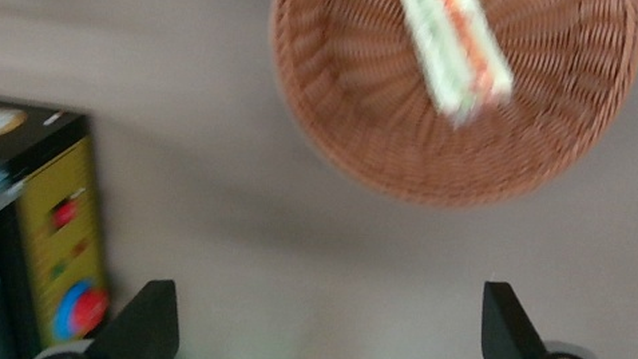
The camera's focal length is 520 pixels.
Query: Is the basket near (329, 115) to the right of the sandwich or to the left of it, in the image?
a: right b: left
Result: b
Query: Relative to the photo, should the sandwich be pushed down or up so it arrives at the basket near (329, 115)?
a: up b: down
Result: b
